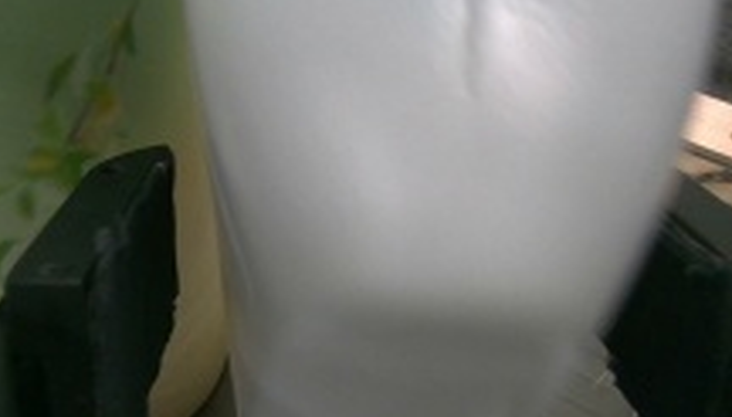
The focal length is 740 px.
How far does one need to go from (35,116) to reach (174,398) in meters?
0.128

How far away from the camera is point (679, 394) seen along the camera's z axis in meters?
0.083

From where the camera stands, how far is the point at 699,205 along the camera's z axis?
0.284ft

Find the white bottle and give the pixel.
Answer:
(442, 120)

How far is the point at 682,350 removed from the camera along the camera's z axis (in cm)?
8.2

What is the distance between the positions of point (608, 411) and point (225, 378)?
0.124 m

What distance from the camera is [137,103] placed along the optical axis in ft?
0.378

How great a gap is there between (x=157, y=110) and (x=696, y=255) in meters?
0.086

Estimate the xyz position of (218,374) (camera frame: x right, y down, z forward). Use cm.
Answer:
(-4.7, 5.2, 23.5)

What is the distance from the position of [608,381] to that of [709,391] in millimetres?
185

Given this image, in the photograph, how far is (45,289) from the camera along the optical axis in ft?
0.222

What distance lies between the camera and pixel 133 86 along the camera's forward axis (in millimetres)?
107

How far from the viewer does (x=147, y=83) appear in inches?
4.63

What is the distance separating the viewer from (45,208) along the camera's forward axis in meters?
0.117

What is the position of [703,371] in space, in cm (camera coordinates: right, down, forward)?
(3.4, 1.6, 7.9)
